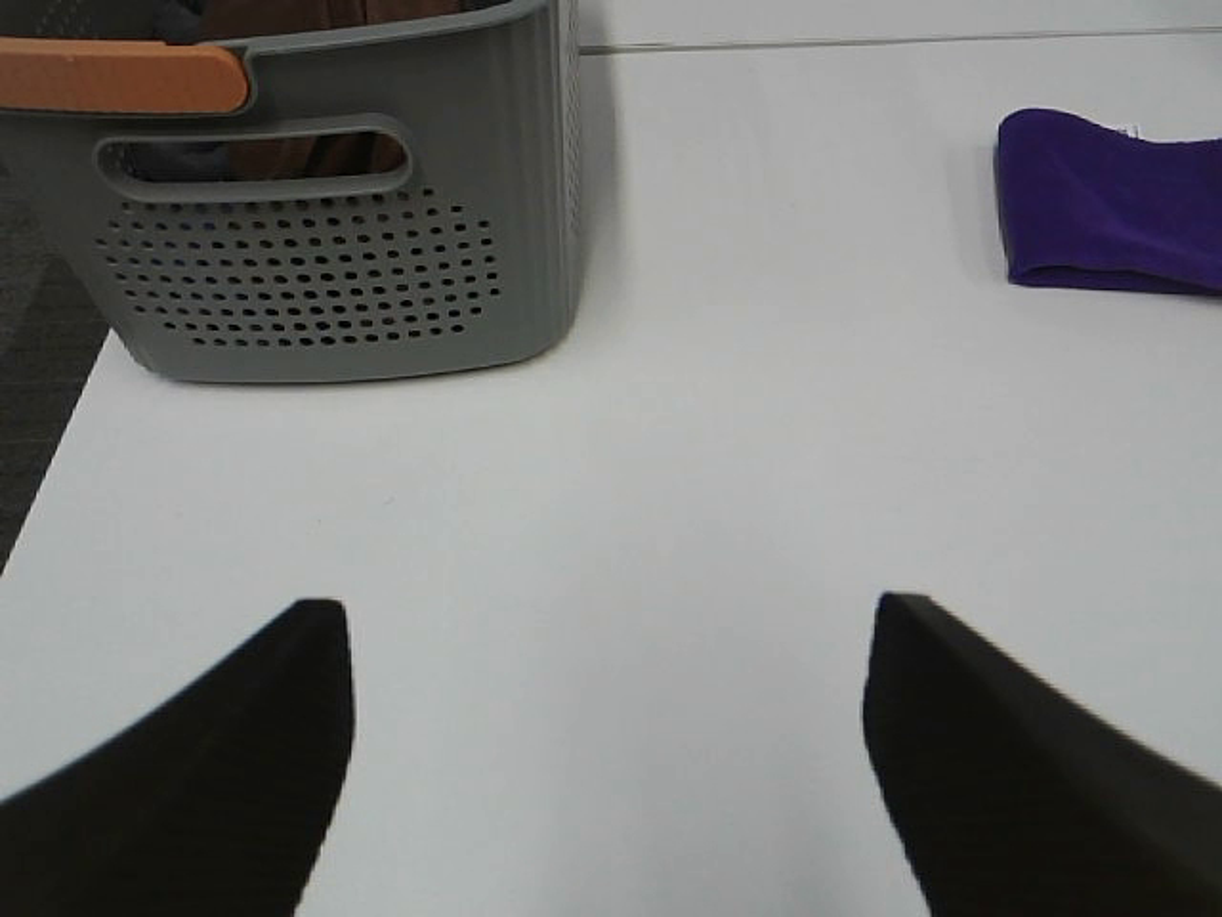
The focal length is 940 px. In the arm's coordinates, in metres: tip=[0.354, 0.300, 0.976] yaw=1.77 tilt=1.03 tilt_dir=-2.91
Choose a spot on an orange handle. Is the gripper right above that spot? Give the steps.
Orange handle: pixel (117, 79)
Where the gripper would land: below the image
Offset right in the image ≈ -0.169 m
Offset up in the image ≈ 0.241 m
Image right, in the arm's axes = (cos(yaw), sin(yaw)) = (cos(1.77), sin(1.77)) = (-0.198, 0.980)
Image up, in the arm's axes = (-sin(yaw), cos(yaw)) = (-0.980, -0.198)
Move = offset right · image right + offset up · image up = -0.169 · (-0.198, 0.980) + 0.241 · (-0.980, -0.198) = (-0.203, -0.213) m
New position = tip + move = (0.354, 0.300) + (-0.203, -0.213) = (0.151, 0.087) m
Distance to move = √((-0.203)² + (-0.213)²) = 0.294 m
Lined up (within 0.02 m)? 0.294 ≥ 0.02, so no
